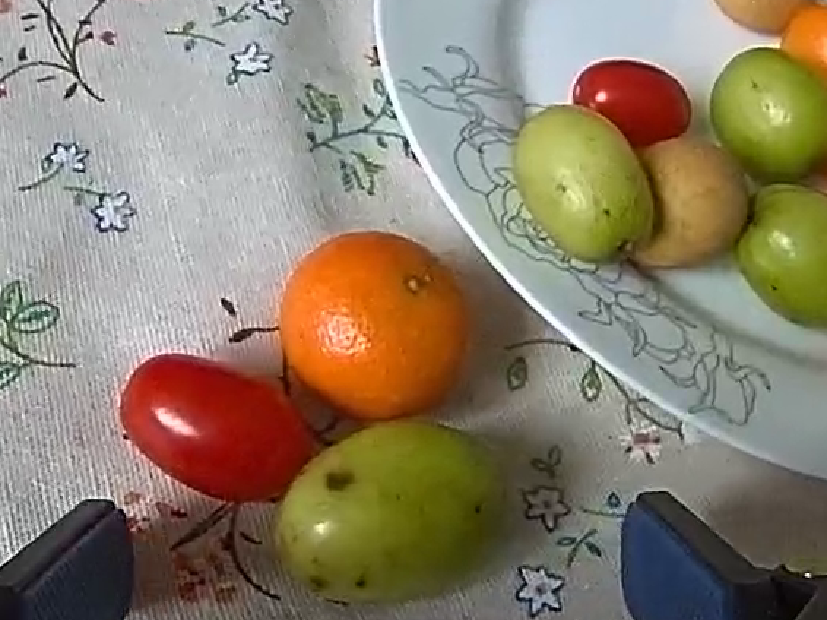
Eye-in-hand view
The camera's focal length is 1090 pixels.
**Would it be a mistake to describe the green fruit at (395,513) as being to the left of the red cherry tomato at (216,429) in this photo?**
Yes.

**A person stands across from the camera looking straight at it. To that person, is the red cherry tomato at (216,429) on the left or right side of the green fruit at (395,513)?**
Right.

